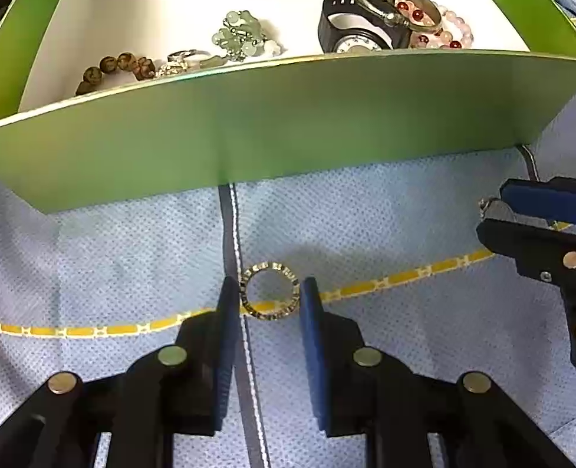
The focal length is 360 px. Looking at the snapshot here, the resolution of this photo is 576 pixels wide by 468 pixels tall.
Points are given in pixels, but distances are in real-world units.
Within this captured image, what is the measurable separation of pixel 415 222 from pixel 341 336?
0.082 metres

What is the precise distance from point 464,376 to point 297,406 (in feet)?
0.241

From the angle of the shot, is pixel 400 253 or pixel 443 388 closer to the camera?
pixel 443 388

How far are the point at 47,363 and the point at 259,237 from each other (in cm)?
11.3

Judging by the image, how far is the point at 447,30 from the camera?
19.5cm

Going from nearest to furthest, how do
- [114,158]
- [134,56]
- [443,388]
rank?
[443,388] → [114,158] → [134,56]

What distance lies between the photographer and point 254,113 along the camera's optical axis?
11.4 centimetres

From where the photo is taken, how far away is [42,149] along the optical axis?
0.348 feet

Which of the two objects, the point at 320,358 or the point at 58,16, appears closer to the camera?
the point at 320,358

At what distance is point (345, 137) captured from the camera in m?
0.138

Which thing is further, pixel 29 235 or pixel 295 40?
pixel 295 40

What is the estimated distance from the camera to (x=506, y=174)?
0.538 feet

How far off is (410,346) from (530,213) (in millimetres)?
81

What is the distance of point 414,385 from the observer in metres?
0.072

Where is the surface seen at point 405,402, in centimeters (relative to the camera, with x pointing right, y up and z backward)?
(2.5, -3.6, -6.8)

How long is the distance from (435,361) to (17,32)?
24.6 centimetres

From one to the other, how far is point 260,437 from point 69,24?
0.834 ft

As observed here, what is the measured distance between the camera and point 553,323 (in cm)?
13.7

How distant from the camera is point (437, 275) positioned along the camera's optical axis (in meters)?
0.148

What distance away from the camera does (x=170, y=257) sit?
0.490 feet

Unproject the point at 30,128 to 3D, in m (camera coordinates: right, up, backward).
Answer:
(-0.085, 0.033, -0.094)

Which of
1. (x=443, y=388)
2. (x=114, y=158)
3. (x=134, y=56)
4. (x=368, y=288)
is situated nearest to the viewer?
(x=443, y=388)

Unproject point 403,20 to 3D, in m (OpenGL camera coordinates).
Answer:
(0.065, 0.113, -0.164)
